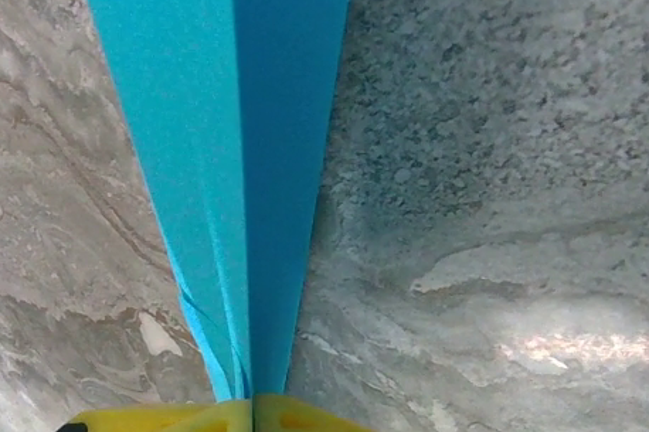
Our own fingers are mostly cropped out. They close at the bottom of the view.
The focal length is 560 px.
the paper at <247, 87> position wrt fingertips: left 0.1 centimeters, up 4.9 centimeters, forward 3.5 centimeters
